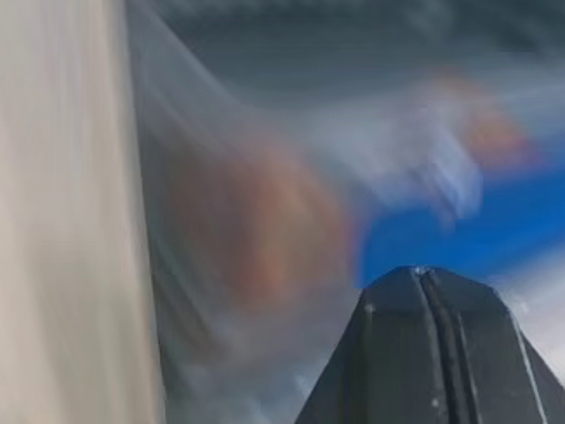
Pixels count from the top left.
Distance from camera to pixel column 61, row 261 minus distance to pixel column 518, row 376: what is it in millimetres?
roughly 28 millimeters
How far is pixel column 456, row 291 from where the picture was taken in millimetres?
roughly 78 millimeters
distance camera pixel column 25, row 331
Report lengths in millimetres.
roughly 102 millimeters
Pixel column 59, row 423 and pixel column 402, row 339: which of them is farther from the lens?
pixel column 59, row 423
Report the point-to-point distance between pixel column 25, row 331 and pixel column 59, row 423. Report lengths in millimetres.
roughly 17 millimeters
I want to know how far pixel column 115, row 192 is from the camera. Report lengths in millimetres.
roughly 92 millimeters
